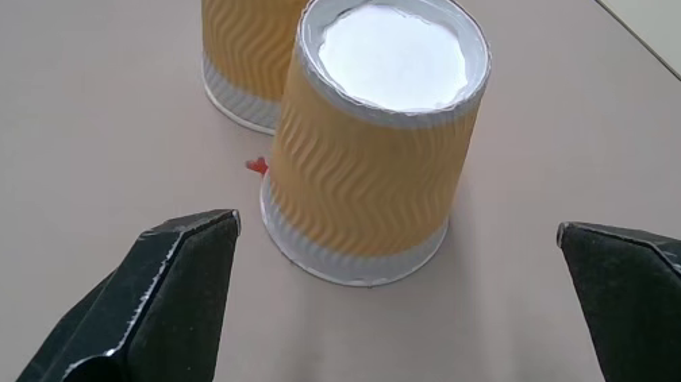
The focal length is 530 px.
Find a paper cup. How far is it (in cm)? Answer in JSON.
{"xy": [389, 68], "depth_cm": 15.1}
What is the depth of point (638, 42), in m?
0.312
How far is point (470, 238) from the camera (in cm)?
21.7
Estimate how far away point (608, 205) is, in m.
0.239
